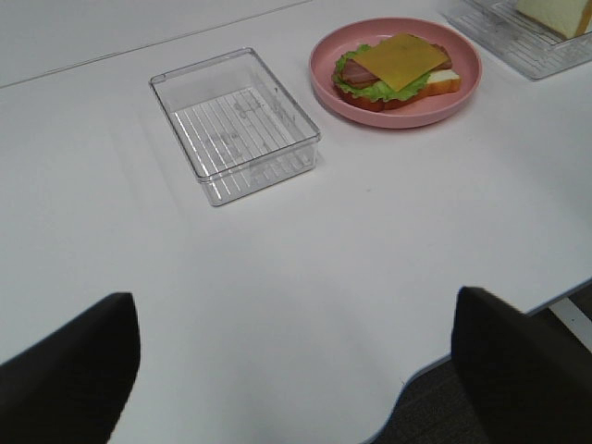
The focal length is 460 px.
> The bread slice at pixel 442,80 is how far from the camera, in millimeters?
546 mm
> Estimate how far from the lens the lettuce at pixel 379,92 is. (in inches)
21.0 in
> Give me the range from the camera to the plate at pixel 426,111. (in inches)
21.2 in
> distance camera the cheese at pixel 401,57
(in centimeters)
55.8 cm
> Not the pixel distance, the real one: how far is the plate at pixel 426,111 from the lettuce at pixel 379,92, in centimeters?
6.1 cm
